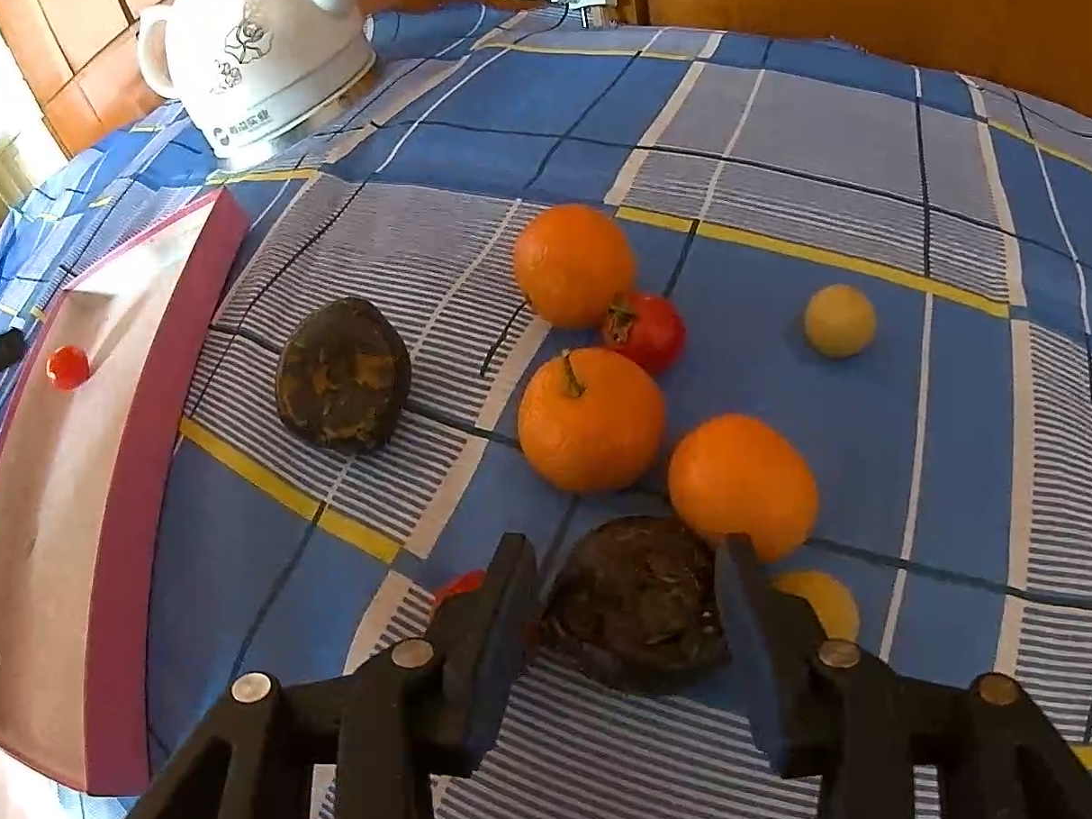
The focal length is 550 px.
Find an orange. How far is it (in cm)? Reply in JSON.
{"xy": [743, 482], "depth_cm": 12.6}
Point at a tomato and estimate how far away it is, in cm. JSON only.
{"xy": [647, 331], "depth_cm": 16.2}
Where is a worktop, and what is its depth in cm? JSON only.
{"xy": [1040, 402], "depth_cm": 15.5}
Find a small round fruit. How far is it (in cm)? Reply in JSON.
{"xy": [840, 321], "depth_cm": 16.4}
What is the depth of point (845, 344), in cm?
16.6
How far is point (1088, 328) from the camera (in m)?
0.17
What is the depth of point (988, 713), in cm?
5.9
